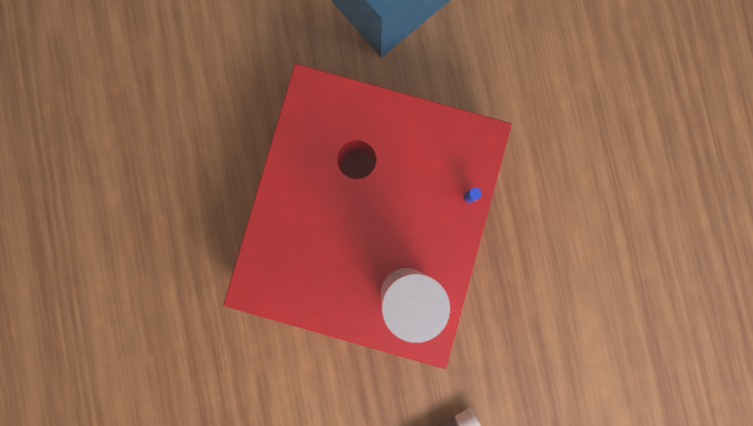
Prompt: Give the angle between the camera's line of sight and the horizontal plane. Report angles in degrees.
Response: Around 86 deg

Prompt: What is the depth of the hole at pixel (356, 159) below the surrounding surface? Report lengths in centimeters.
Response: Around 4 cm

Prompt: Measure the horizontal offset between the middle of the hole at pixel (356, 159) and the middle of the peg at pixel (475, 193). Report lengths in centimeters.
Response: Around 6 cm

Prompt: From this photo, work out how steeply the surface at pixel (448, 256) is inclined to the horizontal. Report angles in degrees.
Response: Around 0 deg

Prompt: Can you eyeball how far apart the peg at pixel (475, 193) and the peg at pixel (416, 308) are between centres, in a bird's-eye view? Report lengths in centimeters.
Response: Around 6 cm

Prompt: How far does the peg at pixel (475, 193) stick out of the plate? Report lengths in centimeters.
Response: Around 2 cm

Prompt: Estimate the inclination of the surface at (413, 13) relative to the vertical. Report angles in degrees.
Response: Around 0 deg

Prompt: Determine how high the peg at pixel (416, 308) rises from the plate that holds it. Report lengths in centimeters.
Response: Around 7 cm

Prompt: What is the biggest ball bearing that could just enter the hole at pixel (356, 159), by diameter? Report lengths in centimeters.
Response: Around 2 cm

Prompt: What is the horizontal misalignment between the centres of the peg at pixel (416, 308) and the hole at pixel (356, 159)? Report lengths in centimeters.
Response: Around 7 cm

